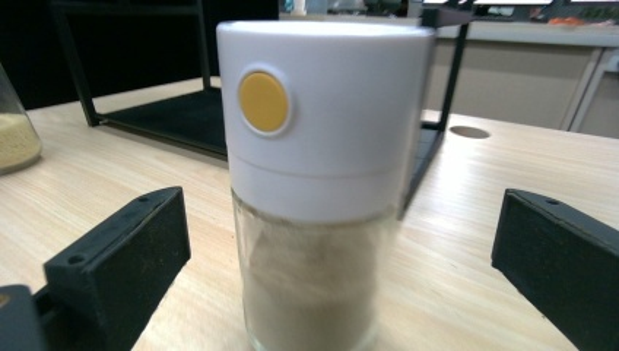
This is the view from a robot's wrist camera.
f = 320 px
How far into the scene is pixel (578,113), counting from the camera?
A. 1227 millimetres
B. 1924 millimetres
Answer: A
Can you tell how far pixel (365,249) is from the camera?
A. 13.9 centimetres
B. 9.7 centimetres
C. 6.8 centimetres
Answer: B
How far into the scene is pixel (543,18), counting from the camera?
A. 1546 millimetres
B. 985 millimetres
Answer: A
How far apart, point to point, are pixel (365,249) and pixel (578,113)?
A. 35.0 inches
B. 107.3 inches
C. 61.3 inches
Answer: C
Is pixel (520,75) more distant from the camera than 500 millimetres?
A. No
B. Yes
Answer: B
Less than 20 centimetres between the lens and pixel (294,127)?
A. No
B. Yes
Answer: B
